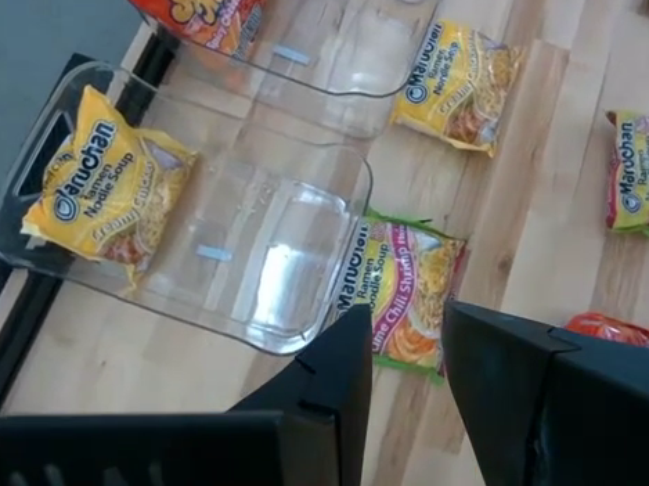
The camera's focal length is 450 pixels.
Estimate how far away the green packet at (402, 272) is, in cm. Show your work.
Real span ≈ 13.4 cm
Edge pixels: (382, 363), (414, 221)
Span in pixels = √((414 − 382)² + (363 − 221)²) = 146 px
Depth = focal length × real span ÷ span in pixels = 450 × 13.4 ÷ 146 = 41.3 cm
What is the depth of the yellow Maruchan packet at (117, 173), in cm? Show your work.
Real span ≈ 11.5 cm
Edge pixels: (79, 254), (139, 129)
Span in pixels = √((139 − 79)² + (254 − 129)²) = 139 px
Depth = focal length × real span ÷ span in pixels = 450 × 11.5 ÷ 139 = 37.2 cm
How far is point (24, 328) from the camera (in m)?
0.395
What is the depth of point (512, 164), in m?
0.475
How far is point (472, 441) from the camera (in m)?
0.087
